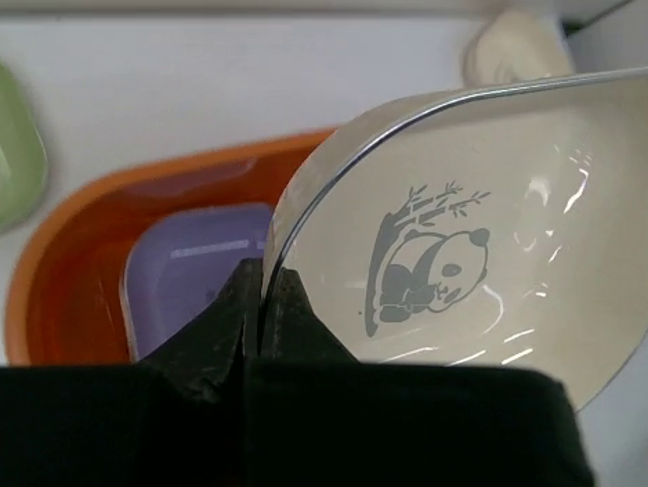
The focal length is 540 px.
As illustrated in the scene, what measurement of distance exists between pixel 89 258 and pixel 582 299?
0.29m

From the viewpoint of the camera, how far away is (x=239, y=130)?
1.551 ft

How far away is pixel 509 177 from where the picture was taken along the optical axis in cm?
18.0

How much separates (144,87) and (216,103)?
0.205ft

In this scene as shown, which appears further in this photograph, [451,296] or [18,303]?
[18,303]

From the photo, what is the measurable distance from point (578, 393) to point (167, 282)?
247 mm

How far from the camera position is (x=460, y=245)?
186 millimetres

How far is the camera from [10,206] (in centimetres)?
37.5

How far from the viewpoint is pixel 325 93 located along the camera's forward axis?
0.52m

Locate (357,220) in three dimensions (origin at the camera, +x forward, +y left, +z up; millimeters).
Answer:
(160, -10, 7)

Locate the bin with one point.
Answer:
[57,280]

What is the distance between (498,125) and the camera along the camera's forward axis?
6.51 inches

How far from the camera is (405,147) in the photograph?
0.509 feet

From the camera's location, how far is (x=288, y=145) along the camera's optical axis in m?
0.30

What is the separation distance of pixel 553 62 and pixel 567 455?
2.385 feet

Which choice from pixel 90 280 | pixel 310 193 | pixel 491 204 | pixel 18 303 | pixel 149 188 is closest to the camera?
pixel 310 193

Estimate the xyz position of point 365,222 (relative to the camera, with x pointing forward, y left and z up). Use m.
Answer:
(0.162, -0.012, 0.007)

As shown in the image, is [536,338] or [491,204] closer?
[491,204]
